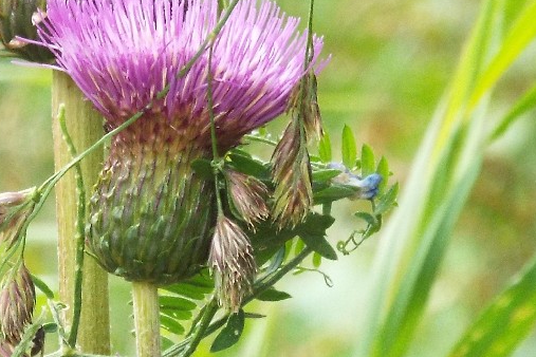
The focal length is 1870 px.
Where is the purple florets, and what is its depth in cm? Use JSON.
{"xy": [164, 44], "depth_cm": 20.0}
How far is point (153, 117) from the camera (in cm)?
20.7
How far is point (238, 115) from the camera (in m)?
0.207
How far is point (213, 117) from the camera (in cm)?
20.1
